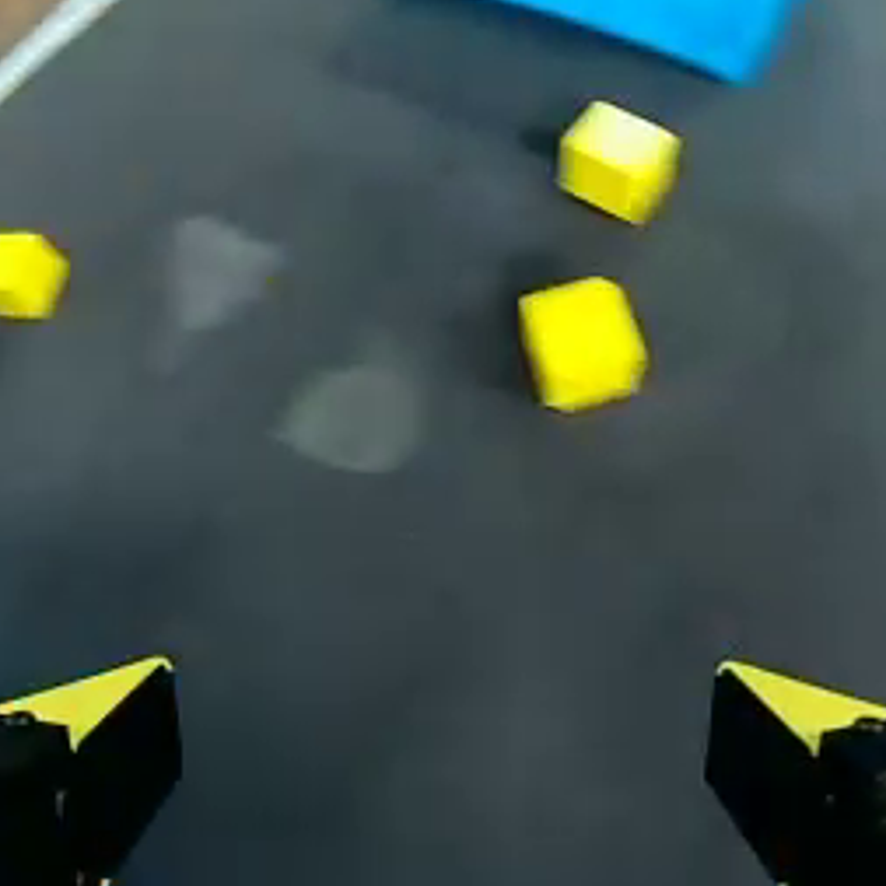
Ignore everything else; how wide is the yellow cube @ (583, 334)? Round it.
About 4 cm.

